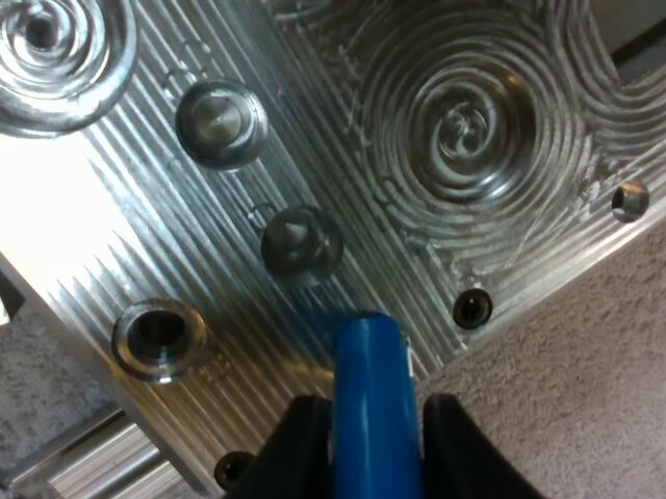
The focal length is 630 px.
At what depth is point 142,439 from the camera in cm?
17.9

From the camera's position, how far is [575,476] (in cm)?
24.9

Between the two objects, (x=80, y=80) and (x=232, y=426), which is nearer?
(x=80, y=80)

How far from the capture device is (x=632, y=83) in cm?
14.9

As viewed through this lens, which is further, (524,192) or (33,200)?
(524,192)

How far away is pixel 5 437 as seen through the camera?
19.2 cm

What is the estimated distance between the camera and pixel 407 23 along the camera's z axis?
132 mm

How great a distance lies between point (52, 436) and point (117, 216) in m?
0.102

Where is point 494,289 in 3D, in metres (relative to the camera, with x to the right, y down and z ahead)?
(0.037, 0.007, 0.153)

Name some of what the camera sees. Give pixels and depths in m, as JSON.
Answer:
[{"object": "upright blue cylinder", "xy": [373, 381], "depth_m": 0.117}]

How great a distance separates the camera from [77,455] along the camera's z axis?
0.177m

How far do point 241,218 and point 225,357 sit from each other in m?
0.032

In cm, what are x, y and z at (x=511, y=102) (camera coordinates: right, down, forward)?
(3.8, -3.5, 14.2)

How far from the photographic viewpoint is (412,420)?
0.359 feet

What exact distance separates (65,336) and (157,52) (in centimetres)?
6.1

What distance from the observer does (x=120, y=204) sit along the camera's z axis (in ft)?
0.420

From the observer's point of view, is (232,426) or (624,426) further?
(624,426)

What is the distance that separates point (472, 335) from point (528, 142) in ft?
0.156
